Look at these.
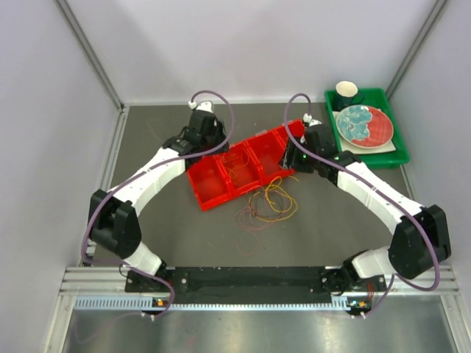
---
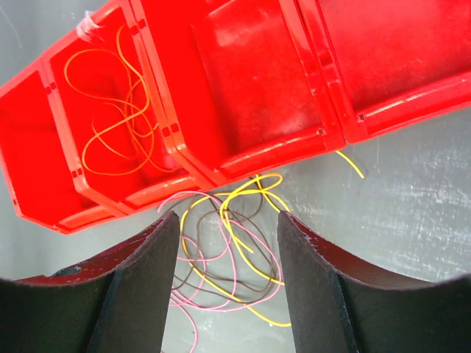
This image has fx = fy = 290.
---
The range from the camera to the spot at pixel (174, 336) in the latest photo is 0.366 m.
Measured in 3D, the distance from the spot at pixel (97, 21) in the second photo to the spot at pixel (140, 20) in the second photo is 0.048 m.
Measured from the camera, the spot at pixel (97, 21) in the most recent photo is 0.246 m away.
